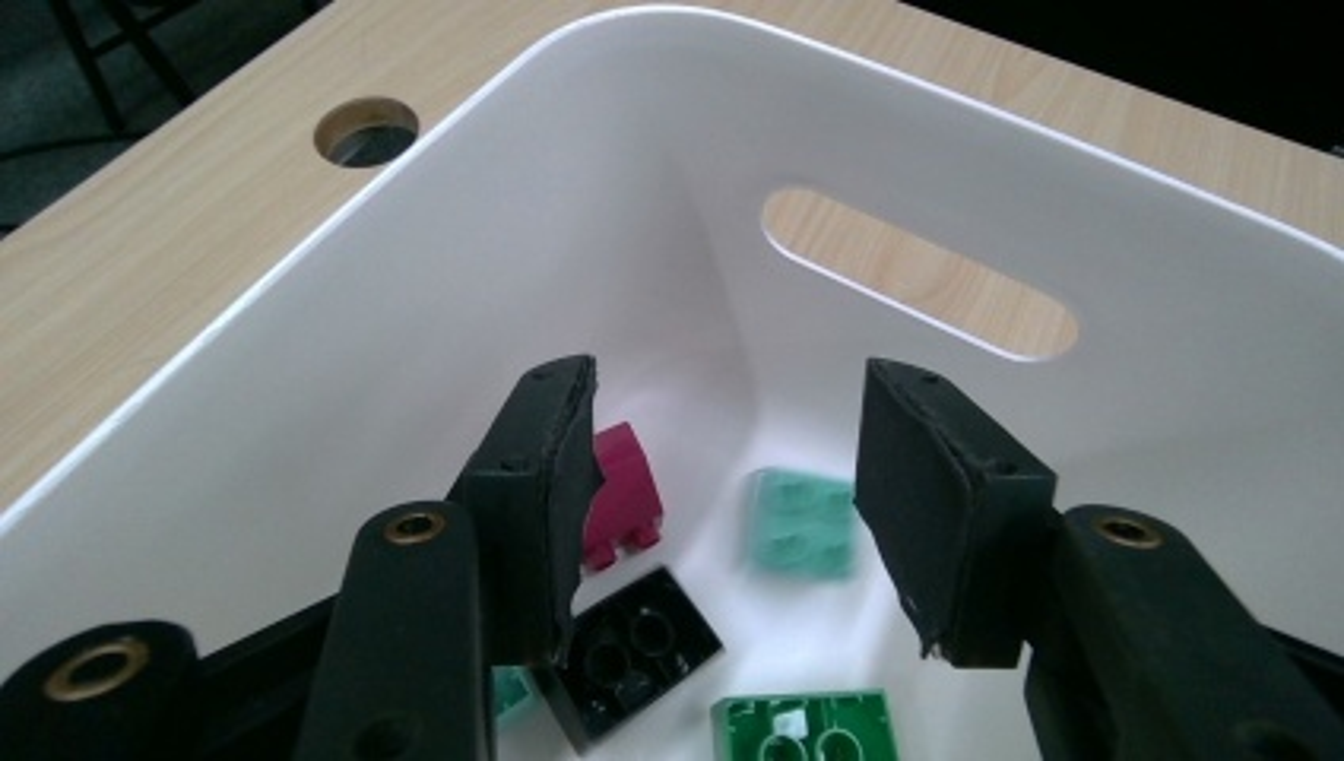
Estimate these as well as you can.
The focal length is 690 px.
If this picture were rotated 90 degrees counterclockwise, which of the black brick at (635, 651) or the magenta brick at (622, 493) would be further left? the magenta brick
In top-left-origin pixel coordinates, would checking whether the y of the light green brick at (803, 521) is below the y of the black brick at (635, 651) numerically return true? yes
